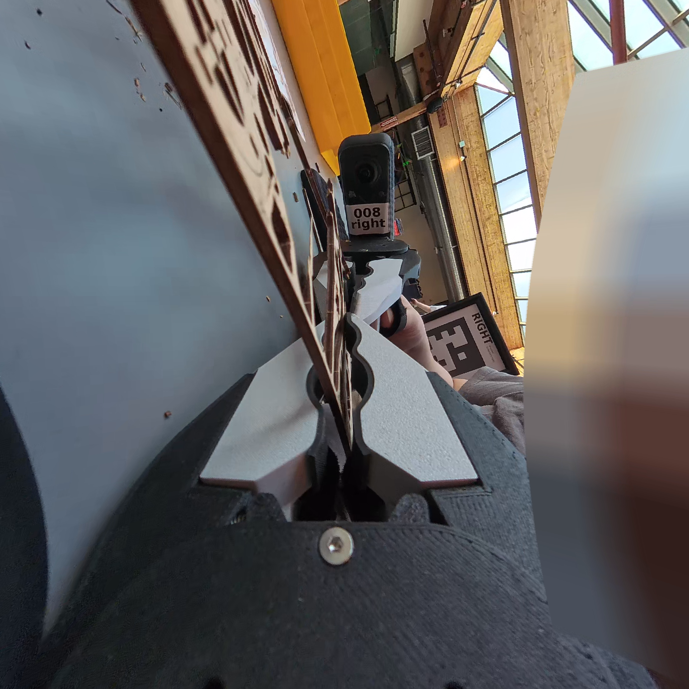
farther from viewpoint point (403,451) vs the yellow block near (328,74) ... the yellow block near (328,74)
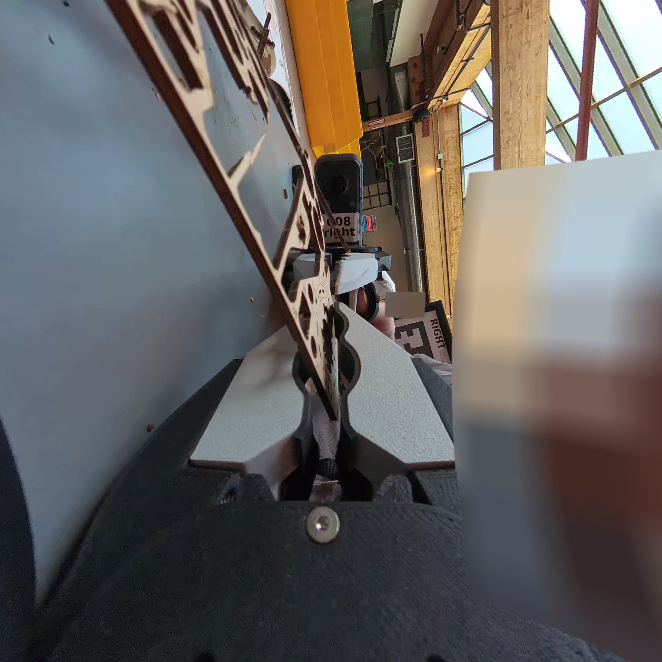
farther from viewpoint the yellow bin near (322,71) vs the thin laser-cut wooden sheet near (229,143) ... the yellow bin
